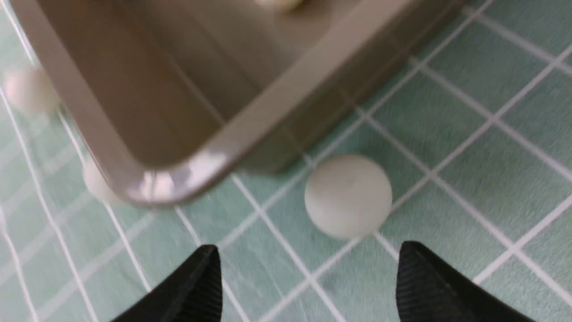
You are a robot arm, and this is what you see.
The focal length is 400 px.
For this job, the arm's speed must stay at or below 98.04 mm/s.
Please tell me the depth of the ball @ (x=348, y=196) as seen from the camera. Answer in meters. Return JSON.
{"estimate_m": 0.187}
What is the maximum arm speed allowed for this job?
98.04 mm/s
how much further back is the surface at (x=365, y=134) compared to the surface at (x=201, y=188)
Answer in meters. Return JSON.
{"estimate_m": 0.079}
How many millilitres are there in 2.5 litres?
2500 millilitres
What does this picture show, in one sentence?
Dark gripper fingers are over a green surface with pale grid lines, near a pale ball and a brownish-grey container, with other pale round objects around.
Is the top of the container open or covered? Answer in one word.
Open
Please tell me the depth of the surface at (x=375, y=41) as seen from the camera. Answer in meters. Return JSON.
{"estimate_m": 0.122}
